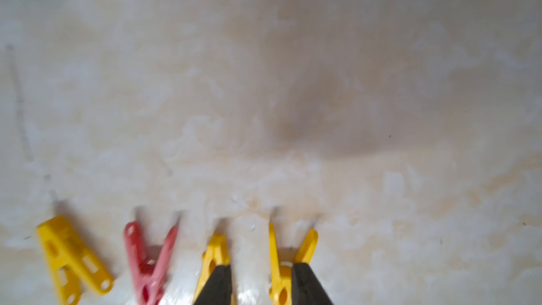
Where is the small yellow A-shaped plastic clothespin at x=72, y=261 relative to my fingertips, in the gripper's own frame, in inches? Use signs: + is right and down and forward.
[-4.6, 1.2, 1.3]
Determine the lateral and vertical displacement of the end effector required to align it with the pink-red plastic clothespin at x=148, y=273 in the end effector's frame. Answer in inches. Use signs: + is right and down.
[-2.7, 1.5]
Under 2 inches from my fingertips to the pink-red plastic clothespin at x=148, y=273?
no
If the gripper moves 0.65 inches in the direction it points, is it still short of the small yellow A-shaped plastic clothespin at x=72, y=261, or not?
yes
